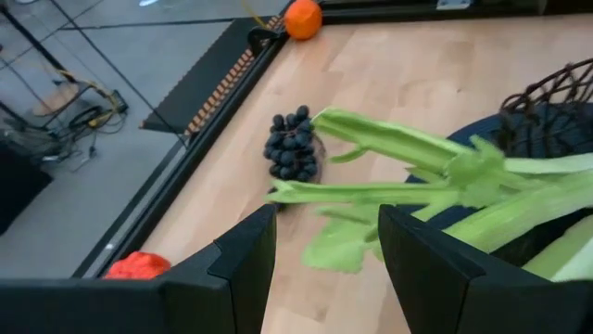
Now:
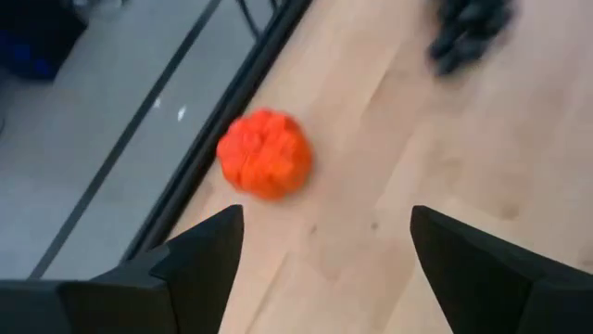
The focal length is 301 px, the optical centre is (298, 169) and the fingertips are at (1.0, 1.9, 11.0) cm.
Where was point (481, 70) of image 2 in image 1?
[302, 210]
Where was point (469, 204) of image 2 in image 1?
[295, 312]
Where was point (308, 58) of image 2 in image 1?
[190, 208]
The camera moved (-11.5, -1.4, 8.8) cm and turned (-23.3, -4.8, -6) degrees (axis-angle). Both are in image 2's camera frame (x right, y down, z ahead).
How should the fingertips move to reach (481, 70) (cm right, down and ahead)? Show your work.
Same point in image 1: (302, 210)
Lens distortion: small
Corrected for the turn = (302, 210) rotated by (23.3, 4.8, 6) degrees = (330, 87)
Shift in x = 330 - 481 = -151 px
Pixels from centre = 330 - 298 = 32 px
Depth = (focal length * move right - pixels from centre * move ahead) / shift = (301 * (-11.5) - 32 * 8.8) / (-151) = (-3461.5 - 281.6) / (-151) = -3743.1 / (-151) = 24.8 cm
Right of the camera ~ 15.2 cm
Down from the camera ~ -8.3 cm
From the fingertips = (right, down, depth) - fingertips = (15.2, -8.3, 24.8) - (1.0, 1.9, 11.0) = (14.2, -10.2, 13.8) cm
Would the fingertips close on that exact spot? no
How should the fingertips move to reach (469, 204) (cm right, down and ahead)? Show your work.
Same point in image 1: (295, 312)
Lens distortion: small
Corrected for the turn = (295, 312) rotated by (23.3, 4.8, 6) degrees = (312, 181)
Shift in x = 312 - 469 = -157 px
Pixels from centre = 312 - 298 = 14 px
Depth = (focal length * move right - pixels from centre * move ahead) / shift = (301 * (-11.5) - 14 * 8.8) / (-157) = (-3461.5 - 123.2) / (-157) = -3584.7 / (-157) = 22.8 cm
Right of the camera = (x - centre x) * depth / focal length = (469 - 298) * 22.8 / 301 = 13.0 cm
Down from the camera = (y - centre y) * depth / focal length = (204 - 169) * 22.8 / 301 = 2.7 cm
From the fingertips = (right, down, depth) - fingertips = (13.0, 2.7, 22.8) - (1.0, 1.9, 11.0) = (12.0, 0.8, 11.8) cm
Would the fingertips close on that exact spot? no
